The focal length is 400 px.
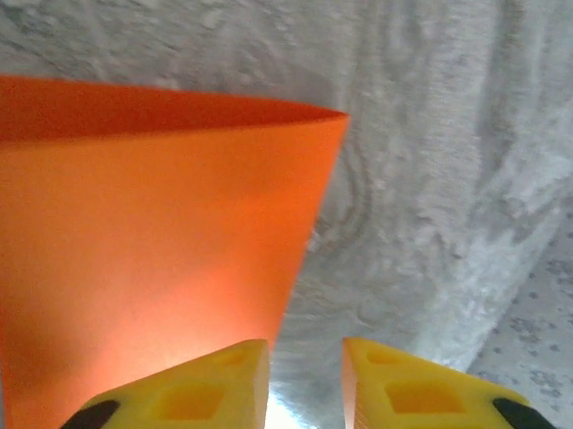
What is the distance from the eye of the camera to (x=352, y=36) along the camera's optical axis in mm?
125

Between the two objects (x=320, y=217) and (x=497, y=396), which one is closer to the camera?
(x=497, y=396)

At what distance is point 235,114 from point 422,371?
0.075 meters

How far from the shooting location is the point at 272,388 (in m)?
0.209

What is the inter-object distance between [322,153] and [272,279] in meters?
0.052

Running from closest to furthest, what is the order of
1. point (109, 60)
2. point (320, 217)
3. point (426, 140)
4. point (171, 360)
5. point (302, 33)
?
point (109, 60)
point (302, 33)
point (171, 360)
point (320, 217)
point (426, 140)

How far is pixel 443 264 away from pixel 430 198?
0.093 metres

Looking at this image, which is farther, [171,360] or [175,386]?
[171,360]

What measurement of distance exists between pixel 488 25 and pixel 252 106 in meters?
0.132

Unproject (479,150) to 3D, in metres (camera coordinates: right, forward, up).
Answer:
(0.117, 0.239, 0.039)

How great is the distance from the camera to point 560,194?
18.17 inches

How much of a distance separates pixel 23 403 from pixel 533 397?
74.9 cm

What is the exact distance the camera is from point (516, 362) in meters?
0.654

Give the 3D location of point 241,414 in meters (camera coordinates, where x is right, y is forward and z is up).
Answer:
(-0.007, 0.061, -0.030)

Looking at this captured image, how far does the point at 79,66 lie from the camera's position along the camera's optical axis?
8.1cm

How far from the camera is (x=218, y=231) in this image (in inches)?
4.69

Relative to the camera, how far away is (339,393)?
0.925 feet

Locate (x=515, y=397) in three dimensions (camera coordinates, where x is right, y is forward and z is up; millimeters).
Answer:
(36, 62, -29)

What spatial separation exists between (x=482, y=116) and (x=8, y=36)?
0.216 meters

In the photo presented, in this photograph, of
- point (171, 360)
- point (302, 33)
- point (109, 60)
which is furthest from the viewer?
point (171, 360)

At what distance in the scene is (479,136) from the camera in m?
0.228

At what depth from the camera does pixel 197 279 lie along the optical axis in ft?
0.402
